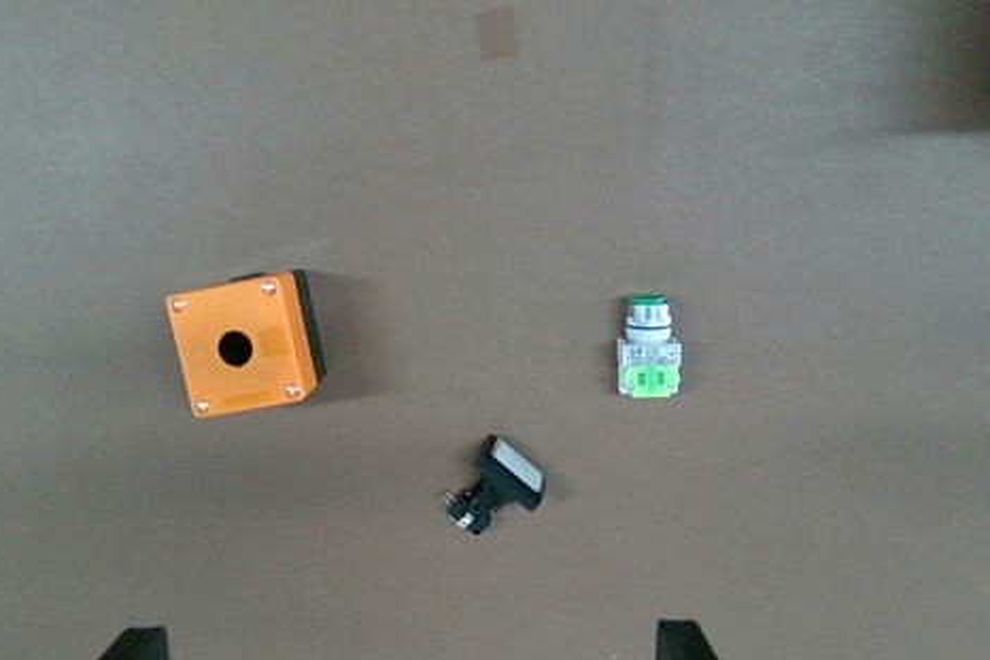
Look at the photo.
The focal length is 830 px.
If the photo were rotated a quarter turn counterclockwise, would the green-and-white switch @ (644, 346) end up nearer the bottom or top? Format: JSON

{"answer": "top"}

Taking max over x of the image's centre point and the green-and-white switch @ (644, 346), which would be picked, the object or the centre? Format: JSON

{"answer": "the object"}

